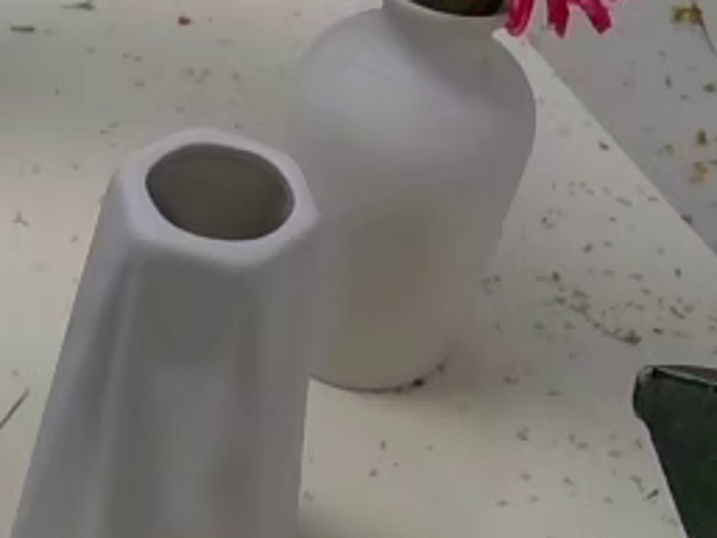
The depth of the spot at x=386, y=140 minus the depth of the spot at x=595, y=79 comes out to -235 mm.
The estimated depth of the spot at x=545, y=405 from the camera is 373 mm.
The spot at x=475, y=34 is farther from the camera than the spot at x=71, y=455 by 61 mm.
